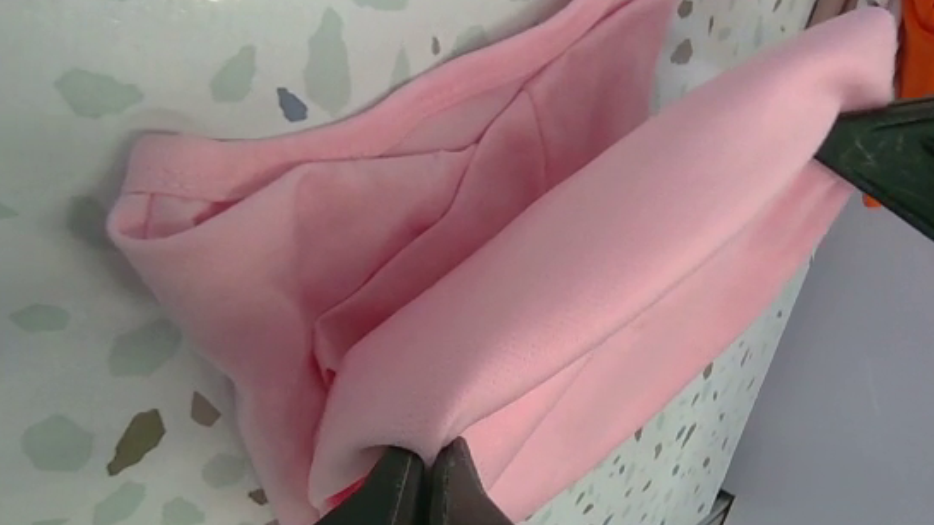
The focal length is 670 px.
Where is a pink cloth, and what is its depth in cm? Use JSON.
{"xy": [500, 260], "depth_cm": 17.2}
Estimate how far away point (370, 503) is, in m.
0.100
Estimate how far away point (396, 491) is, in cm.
10.5
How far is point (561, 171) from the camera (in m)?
0.256
